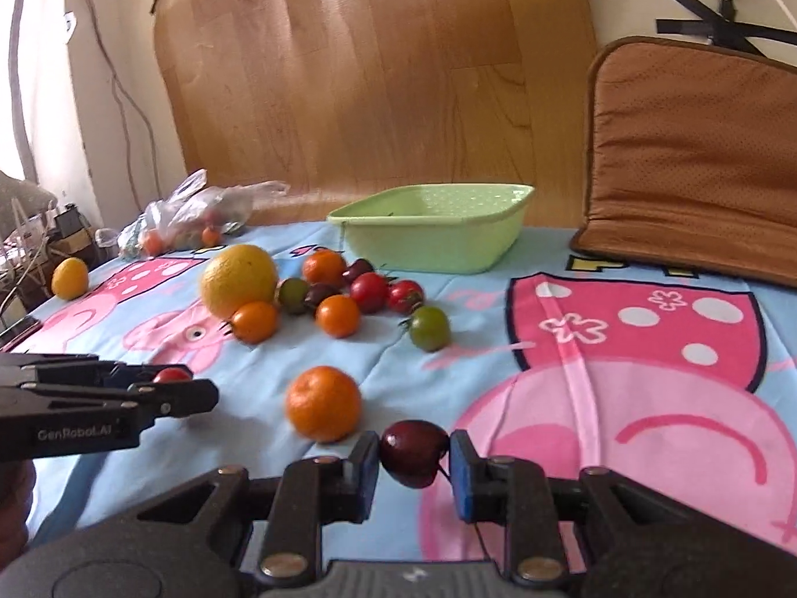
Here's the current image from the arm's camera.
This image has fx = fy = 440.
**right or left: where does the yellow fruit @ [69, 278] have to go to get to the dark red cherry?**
right

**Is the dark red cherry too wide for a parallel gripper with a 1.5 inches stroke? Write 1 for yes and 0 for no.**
0

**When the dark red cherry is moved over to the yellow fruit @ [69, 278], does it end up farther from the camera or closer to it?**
farther

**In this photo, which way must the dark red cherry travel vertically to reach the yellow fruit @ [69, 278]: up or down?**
up

